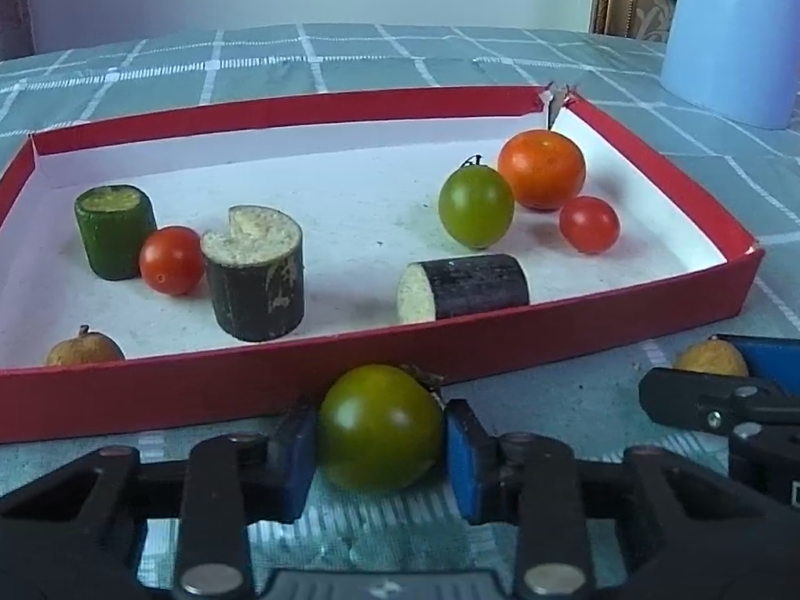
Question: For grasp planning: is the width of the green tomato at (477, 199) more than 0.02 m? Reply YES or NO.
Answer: YES

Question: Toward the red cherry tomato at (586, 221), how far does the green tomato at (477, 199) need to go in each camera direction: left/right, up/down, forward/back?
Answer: 0.050 m to the right, then 0.008 m down, then 0.007 m forward

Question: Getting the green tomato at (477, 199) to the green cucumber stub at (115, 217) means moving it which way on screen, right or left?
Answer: left

